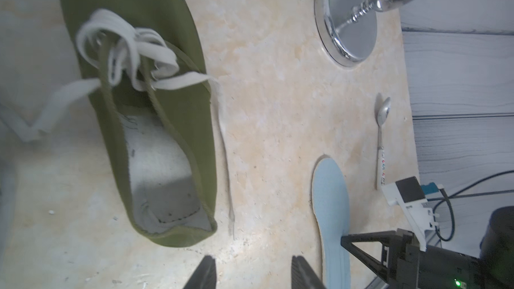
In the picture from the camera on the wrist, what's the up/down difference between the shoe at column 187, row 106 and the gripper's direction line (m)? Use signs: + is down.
-0.048
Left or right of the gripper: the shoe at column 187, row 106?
left
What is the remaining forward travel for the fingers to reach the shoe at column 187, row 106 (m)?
0.101
